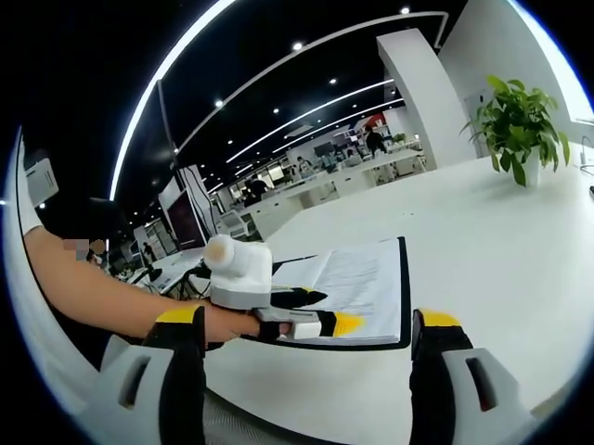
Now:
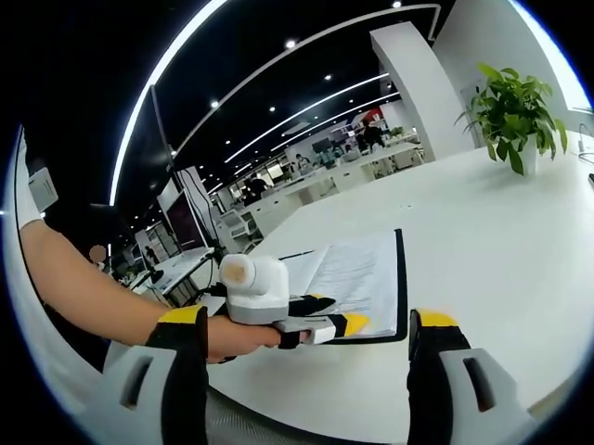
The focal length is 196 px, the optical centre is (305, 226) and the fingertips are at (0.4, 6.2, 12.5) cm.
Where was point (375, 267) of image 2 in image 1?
[378, 273]
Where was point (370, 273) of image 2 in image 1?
[374, 279]
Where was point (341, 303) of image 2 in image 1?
[343, 307]
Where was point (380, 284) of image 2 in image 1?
[384, 290]
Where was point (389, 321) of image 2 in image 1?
[392, 327]
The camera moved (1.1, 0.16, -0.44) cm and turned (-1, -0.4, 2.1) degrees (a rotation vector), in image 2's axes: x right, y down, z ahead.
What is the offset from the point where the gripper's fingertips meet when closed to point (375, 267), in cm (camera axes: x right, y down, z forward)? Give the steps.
In image 1: (378, 273)
Lens distortion: small
Without the rotation = (378, 273) rotated by (1, 0.4, -2.1) degrees = (381, 267)
Shift in x = 381 - 375 = 6 px, too small to triangulate
Estimated depth ≈ 35.5 cm
Right of the camera ≈ 13.6 cm
Down from the camera ≈ 7.9 cm
From the fingertips = (right, down, depth) - fingertips = (13.6, 7.9, 35.5) - (0.4, 6.2, 12.5) = (13.2, 1.7, 23.0) cm
Between the fingers? no
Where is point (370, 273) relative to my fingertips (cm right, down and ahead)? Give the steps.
In image 1: (374, 279)
Lens distortion: small
Without the rotation = (374, 279) rotated by (1, 0.4, -2.1) degrees = (377, 273)
Shift in x = 377 - 370 = 7 px, too small to triangulate
Estimated depth ≈ 34.5 cm
Right of the camera ≈ 12.3 cm
Down from the camera ≈ 8.9 cm
From the fingertips = (right, down, depth) - fingertips = (12.3, 8.9, 34.5) - (0.4, 6.2, 12.5) = (11.9, 2.7, 22.0) cm
Between the fingers? no
